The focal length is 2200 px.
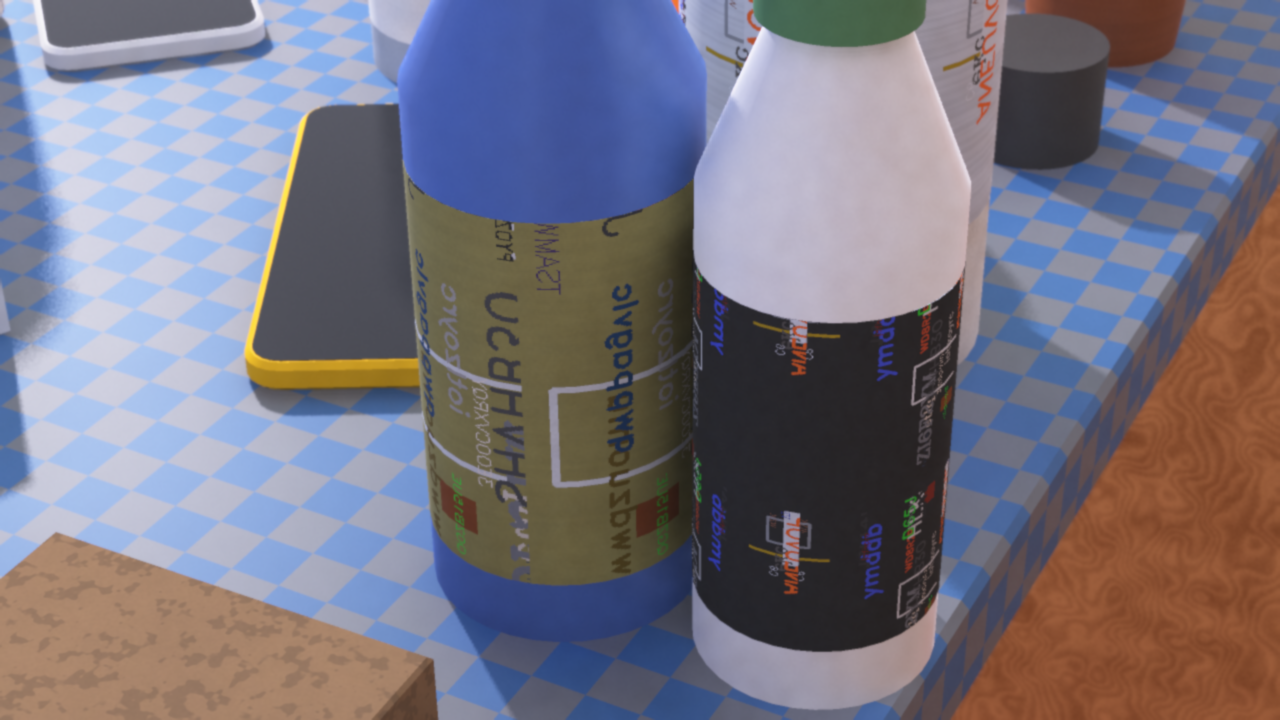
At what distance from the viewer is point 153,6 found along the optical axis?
0.71m

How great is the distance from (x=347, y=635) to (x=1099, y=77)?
0.32m

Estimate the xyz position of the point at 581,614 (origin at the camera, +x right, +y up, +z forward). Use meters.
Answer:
(-0.012, -0.052, 0.452)

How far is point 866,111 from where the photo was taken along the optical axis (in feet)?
1.23

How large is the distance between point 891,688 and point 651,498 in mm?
61

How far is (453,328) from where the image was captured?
0.42 meters

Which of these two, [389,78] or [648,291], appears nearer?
[648,291]

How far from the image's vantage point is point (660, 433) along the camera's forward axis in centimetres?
43.7

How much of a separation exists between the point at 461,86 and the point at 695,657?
131mm

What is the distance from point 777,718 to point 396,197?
222 millimetres

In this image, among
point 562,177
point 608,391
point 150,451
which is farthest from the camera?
point 150,451

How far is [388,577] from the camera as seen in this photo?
0.47m

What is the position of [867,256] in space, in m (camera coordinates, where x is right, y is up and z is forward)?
(0.039, 0.018, 0.381)

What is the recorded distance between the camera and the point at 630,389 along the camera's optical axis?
426mm

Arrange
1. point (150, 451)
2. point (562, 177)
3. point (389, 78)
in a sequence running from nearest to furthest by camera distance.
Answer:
point (562, 177) < point (150, 451) < point (389, 78)

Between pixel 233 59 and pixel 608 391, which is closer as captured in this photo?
pixel 608 391

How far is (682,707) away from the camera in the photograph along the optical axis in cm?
43.8

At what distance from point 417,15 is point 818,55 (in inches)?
12.10

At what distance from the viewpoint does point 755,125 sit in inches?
15.07

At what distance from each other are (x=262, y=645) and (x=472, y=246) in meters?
0.08

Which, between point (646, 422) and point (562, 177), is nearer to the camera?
point (562, 177)

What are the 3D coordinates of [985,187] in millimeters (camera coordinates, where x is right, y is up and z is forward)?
(82, 41, 523)

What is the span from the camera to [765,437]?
0.41 m
